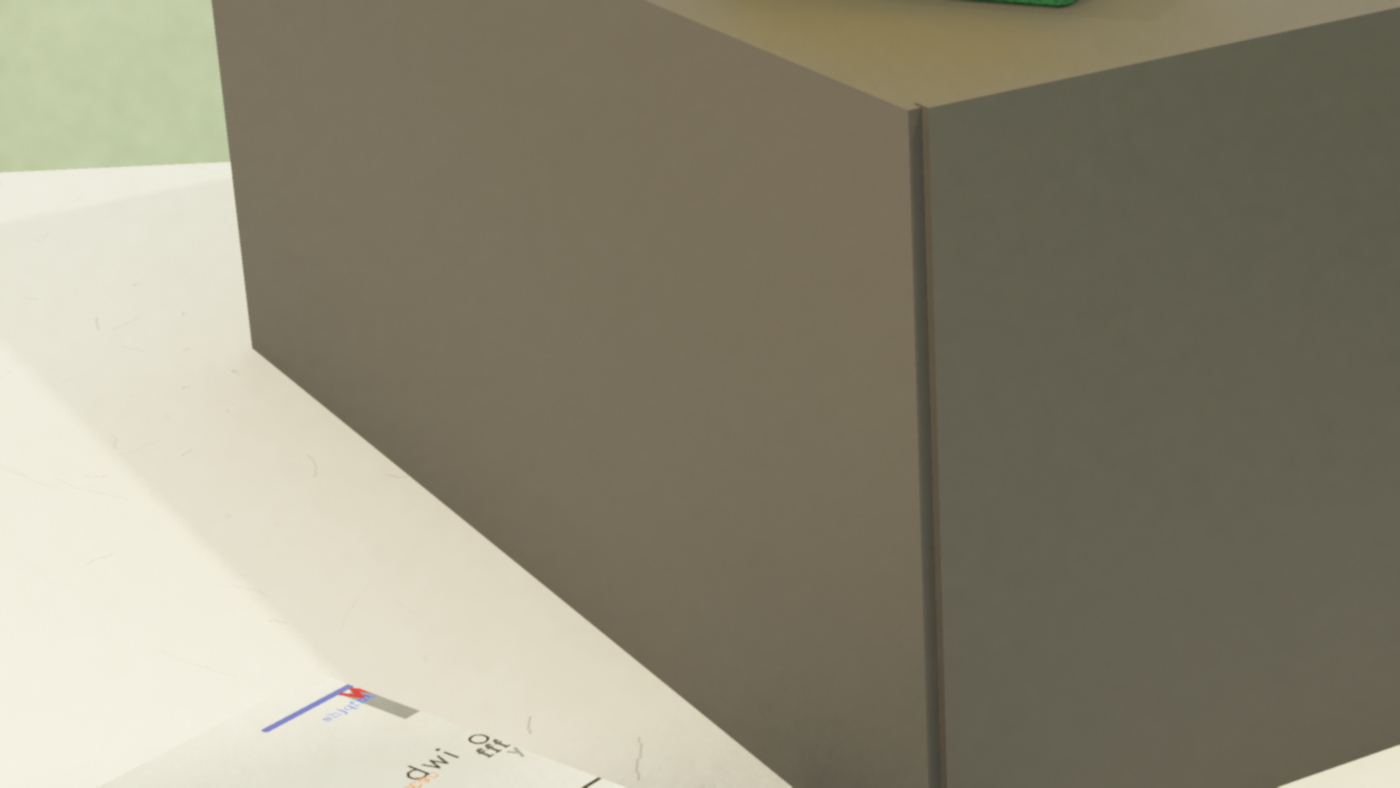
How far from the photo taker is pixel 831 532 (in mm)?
723

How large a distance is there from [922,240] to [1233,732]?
16.9 cm

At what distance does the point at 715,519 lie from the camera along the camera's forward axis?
2.556ft

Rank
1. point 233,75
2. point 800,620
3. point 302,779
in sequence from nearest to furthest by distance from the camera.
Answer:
point 302,779 < point 800,620 < point 233,75

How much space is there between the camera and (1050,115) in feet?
2.174

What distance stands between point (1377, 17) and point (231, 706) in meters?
0.360

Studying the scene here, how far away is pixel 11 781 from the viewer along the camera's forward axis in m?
0.800

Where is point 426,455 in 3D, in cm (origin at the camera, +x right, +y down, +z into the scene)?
(-8.7, 2.0, 95.9)

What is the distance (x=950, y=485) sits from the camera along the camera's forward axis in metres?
0.681

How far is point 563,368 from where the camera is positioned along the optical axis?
2.774 ft

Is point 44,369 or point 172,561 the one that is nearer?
point 172,561

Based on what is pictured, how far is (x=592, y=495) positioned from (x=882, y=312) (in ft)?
0.625

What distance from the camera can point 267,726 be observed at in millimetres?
702

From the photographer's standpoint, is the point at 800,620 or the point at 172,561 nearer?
the point at 800,620

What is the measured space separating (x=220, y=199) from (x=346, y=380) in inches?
10.90

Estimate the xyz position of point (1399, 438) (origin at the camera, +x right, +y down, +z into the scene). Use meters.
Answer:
(0.172, 0.011, 0.744)

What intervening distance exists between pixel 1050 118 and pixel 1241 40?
0.174 feet

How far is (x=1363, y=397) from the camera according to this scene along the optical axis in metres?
0.734

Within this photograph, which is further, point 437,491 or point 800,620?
point 437,491

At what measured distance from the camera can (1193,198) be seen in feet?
2.261

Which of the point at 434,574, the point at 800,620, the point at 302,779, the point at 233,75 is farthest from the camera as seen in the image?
the point at 233,75

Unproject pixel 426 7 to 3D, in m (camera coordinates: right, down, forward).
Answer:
(-0.079, -0.112, 0.876)

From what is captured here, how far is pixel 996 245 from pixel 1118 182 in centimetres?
3.4
